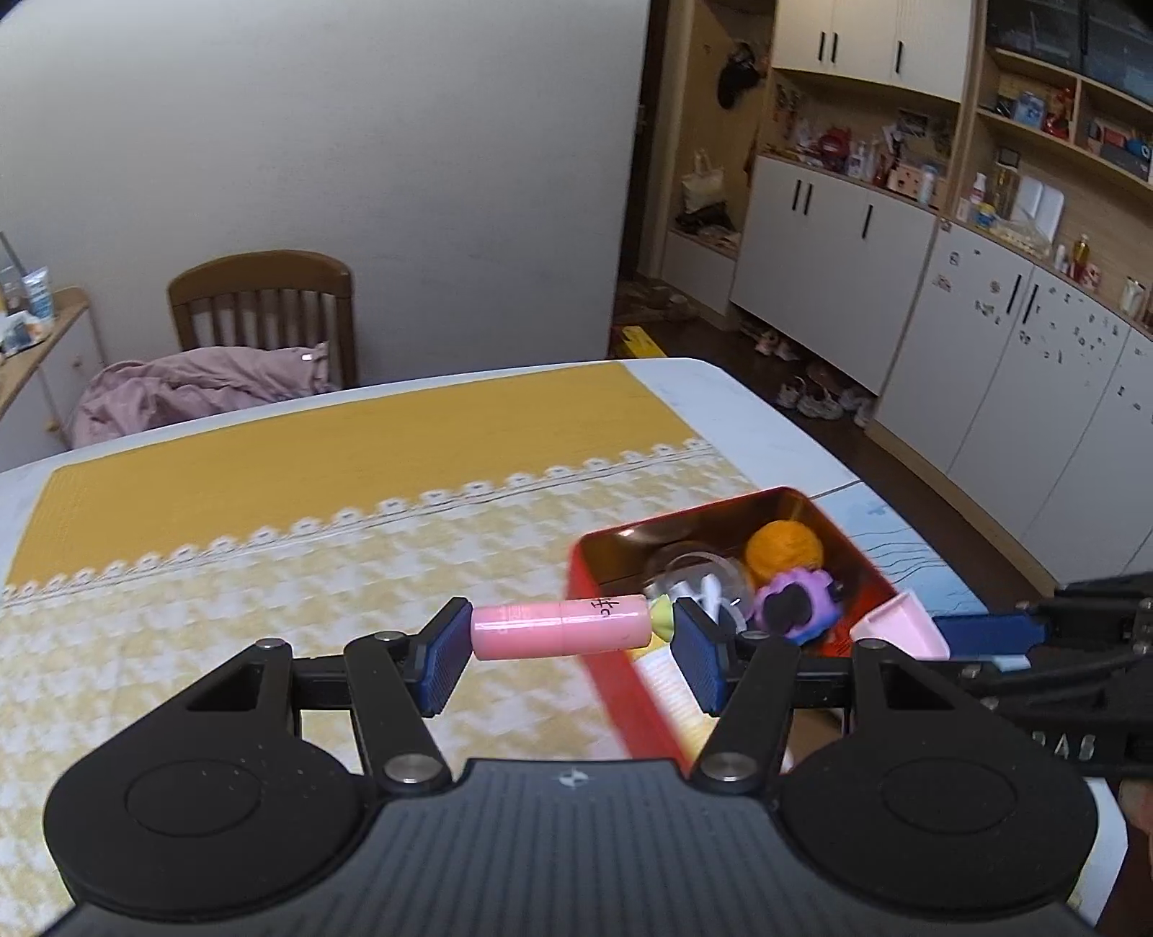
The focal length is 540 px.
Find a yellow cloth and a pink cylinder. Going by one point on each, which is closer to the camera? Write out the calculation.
Yellow cloth: pixel (242, 479), depth: about 40.7 cm
Pink cylinder: pixel (578, 625), depth: about 14.1 cm
Comparison: 14.1 < 40.7
Closer: pink cylinder
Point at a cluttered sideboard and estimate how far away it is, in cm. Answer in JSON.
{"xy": [942, 190], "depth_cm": 143.0}
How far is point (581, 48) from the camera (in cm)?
92.2
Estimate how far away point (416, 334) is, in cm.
120.6
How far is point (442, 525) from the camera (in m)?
0.395
